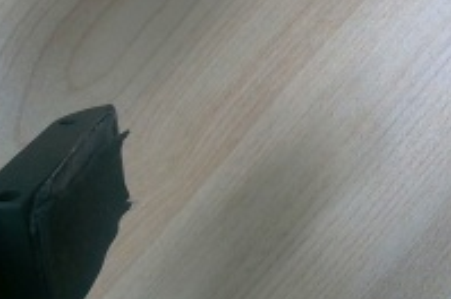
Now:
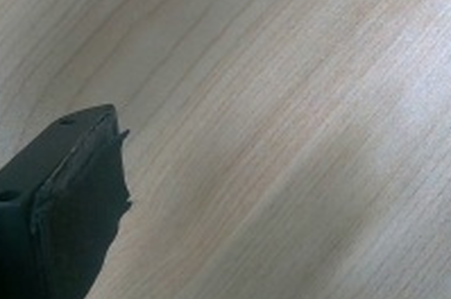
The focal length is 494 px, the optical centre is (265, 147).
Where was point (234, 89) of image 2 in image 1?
[223, 36]
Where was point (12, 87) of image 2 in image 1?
[23, 31]
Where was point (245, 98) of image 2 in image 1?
[233, 45]
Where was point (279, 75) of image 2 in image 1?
[264, 24]
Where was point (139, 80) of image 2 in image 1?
[137, 27]
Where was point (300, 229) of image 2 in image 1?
[281, 164]
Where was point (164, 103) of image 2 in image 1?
[159, 48]
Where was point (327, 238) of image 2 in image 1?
[305, 173]
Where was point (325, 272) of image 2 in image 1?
[303, 203]
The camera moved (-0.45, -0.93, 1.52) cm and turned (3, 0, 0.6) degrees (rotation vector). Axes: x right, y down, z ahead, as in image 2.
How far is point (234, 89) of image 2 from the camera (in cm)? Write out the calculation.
Same point in image 1: (223, 36)
Lens distortion: small
Without the rotation = (223, 36) rotated by (-3, 0, -0.6) degrees = (222, 63)
Shift in y = 63 - 89 = -26 px
Pixels from centre = 63 - 147 = -84 px
Depth = (focal length * move down - pixels from centre * move ahead) / shift = (494 * (-0.93) - (-84) * 1.52) / (-26) = (-459.42 - (-127.68)) / (-26) = -331.74 / (-26) = 12.8 cm
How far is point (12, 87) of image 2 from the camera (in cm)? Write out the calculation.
Same point in image 1: (23, 31)
Lens distortion: small
Without the rotation = (23, 31) rotated by (-3, 0, -0.6) degrees = (25, 60)
Shift in y = 60 - 87 = -27 px
Pixels from centre = 60 - 147 = -87 px
Depth = (focal length * move down - pixels from centre * move ahead) / shift = (494 * (-0.93) - (-87) * 1.52) / (-27) = (-459.42 - (-132.24)) / (-27) = -327.18 / (-27) = 12.1 cm
